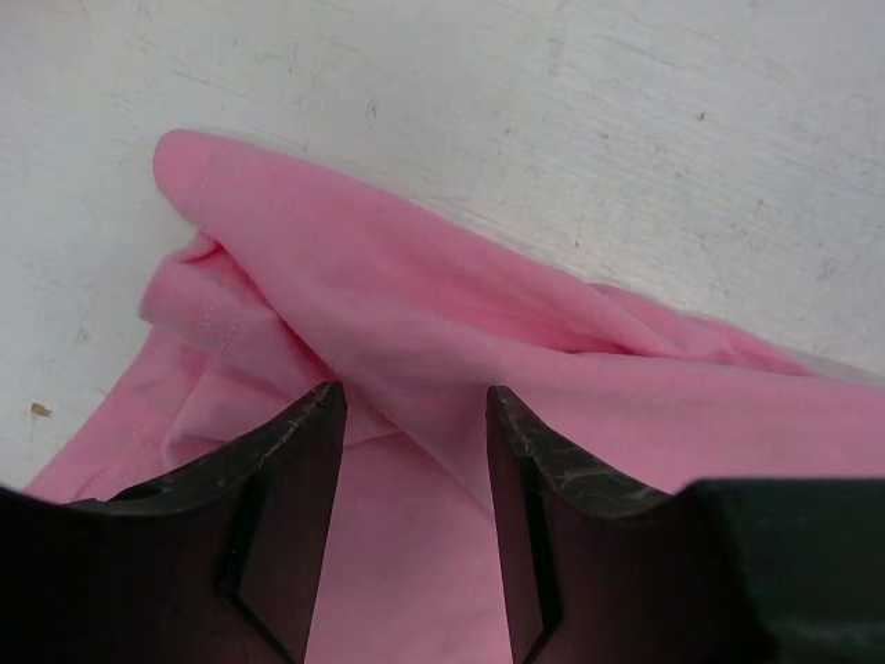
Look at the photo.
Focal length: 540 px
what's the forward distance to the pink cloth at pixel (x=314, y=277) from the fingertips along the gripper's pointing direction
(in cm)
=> Roughly 3.8 centimetres
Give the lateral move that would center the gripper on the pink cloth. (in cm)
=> Left by 3.1 centimetres
